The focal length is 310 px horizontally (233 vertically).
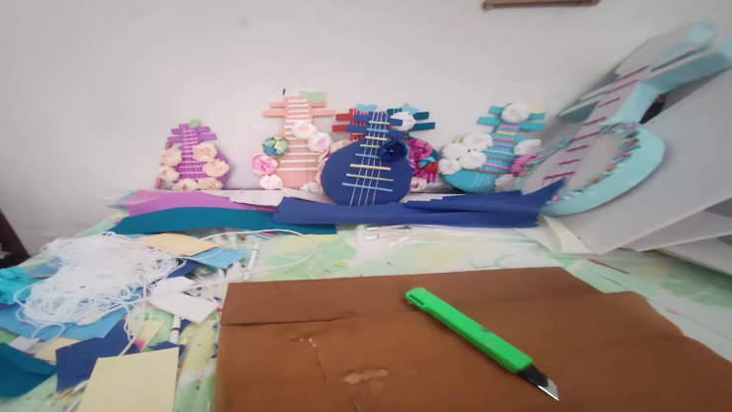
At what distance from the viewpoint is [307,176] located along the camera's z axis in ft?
2.729

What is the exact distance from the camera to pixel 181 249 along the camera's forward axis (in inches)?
18.82

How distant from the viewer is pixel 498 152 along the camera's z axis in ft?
3.002

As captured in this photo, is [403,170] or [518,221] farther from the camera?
[403,170]

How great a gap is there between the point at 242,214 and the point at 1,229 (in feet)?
4.398

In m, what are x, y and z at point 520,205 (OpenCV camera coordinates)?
(0.305, -0.001, 0.734)

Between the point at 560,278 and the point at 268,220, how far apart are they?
503 millimetres

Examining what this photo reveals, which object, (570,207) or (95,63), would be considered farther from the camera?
(95,63)

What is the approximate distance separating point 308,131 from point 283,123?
0.287 feet

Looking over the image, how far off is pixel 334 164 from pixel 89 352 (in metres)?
0.624

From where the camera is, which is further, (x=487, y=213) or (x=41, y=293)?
(x=487, y=213)

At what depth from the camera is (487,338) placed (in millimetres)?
358

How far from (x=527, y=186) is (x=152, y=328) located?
80.7 centimetres

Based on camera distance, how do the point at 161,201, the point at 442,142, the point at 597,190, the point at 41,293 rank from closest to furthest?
the point at 41,293, the point at 597,190, the point at 161,201, the point at 442,142

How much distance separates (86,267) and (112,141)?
32.55 inches

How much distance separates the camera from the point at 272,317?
352 millimetres

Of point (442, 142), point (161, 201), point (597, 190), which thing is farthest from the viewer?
point (442, 142)

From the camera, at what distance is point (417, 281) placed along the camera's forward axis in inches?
18.90

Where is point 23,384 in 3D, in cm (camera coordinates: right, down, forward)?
(-34.0, 24.2, 23.0)

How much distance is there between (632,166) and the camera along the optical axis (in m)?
0.612

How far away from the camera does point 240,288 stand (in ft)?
1.321

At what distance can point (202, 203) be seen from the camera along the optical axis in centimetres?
68.3

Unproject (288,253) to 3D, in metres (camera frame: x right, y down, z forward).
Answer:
(-0.139, 0.114, 0.534)
